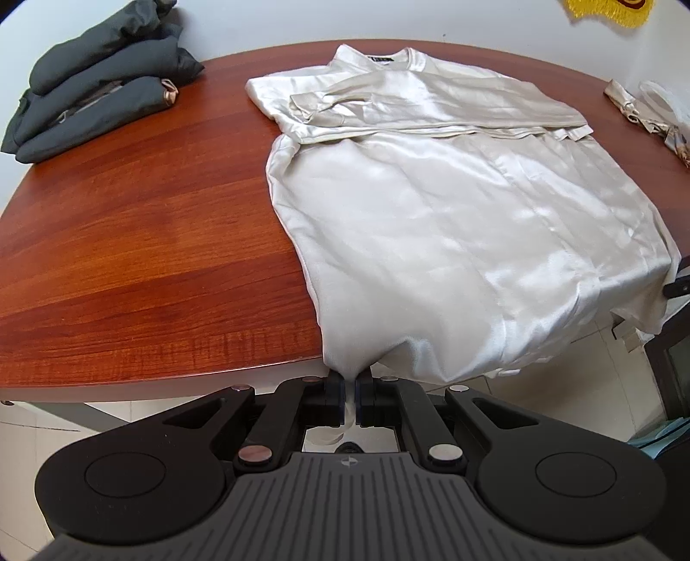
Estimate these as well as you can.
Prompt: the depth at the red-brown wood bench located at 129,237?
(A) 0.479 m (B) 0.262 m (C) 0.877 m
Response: (B) 0.262 m

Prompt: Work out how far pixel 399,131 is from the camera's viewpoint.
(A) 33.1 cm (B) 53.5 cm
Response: (A) 33.1 cm

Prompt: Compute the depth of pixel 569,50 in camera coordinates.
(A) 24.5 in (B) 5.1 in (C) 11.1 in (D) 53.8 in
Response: (A) 24.5 in

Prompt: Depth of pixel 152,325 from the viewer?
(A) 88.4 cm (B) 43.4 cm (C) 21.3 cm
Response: (C) 21.3 cm

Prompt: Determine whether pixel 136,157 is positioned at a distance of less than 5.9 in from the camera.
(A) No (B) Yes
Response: (A) No

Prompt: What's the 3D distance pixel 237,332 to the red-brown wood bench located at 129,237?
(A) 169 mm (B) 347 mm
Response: (A) 169 mm

